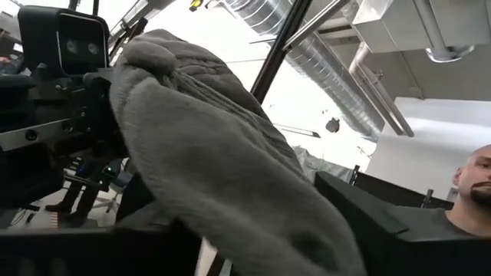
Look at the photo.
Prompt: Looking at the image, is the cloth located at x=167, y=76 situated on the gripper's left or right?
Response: That's left.

